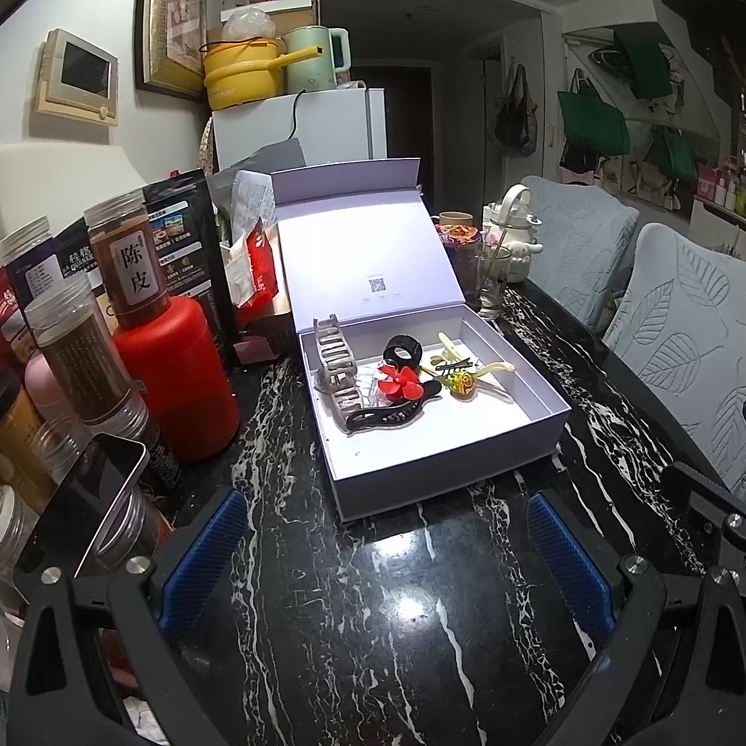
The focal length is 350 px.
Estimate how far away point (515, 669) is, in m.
0.175
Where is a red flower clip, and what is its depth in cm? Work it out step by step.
Position in the image: (405, 384)
Opposite edges: (377, 383), (419, 383)
Apparent span = 419 - 377 = 42 px
Actual span: about 4.4 cm
Distance from the camera = focal length * actual span / apparent span = 350 * 4.4 / 42 = 36.7 cm
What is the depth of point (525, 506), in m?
0.282
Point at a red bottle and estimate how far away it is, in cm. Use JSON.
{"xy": [170, 353], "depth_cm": 26.3}
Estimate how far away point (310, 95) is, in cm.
73.0
